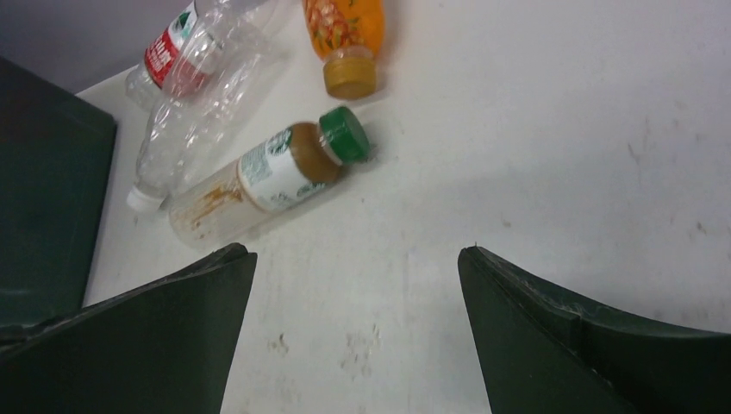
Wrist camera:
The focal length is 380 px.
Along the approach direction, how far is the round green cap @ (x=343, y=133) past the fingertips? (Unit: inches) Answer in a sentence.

Along the tool axis, the round green cap @ (x=343, y=133) sits beyond the tool tip by 4.7 inches.

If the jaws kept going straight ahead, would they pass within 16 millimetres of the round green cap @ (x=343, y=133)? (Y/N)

N

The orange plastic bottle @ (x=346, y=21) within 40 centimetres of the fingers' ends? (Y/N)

Y

